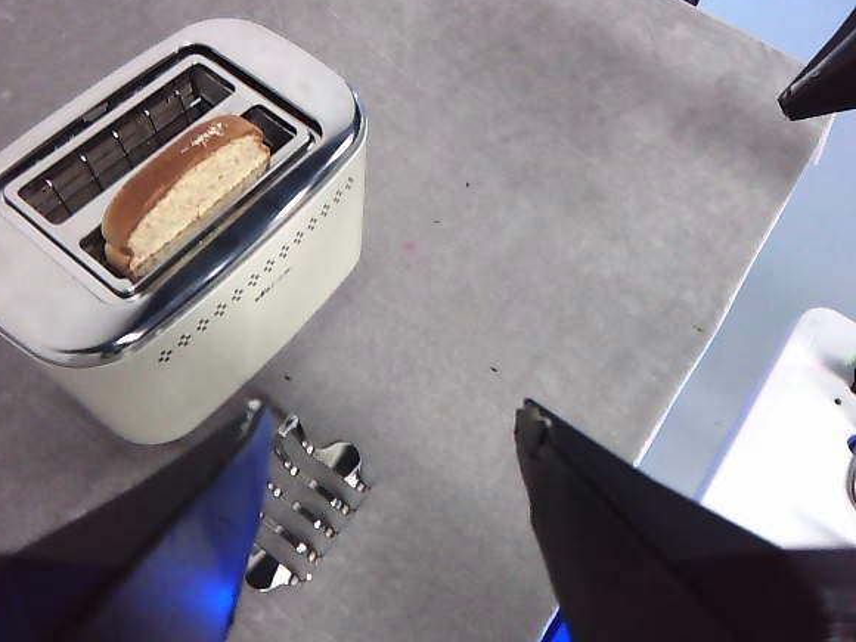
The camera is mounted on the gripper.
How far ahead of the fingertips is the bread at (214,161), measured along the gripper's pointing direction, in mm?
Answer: The bread at (214,161): 249 millimeters.
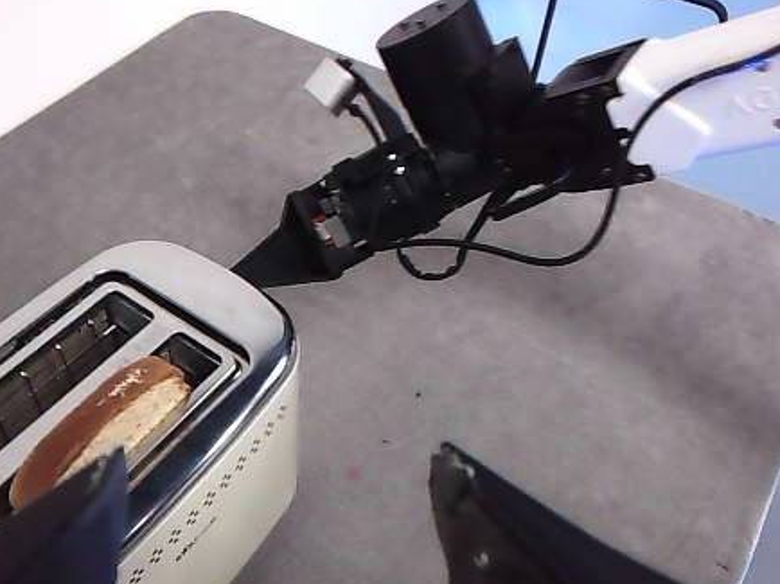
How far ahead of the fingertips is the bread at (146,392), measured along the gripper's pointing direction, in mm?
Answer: The bread at (146,392): 240 millimeters.
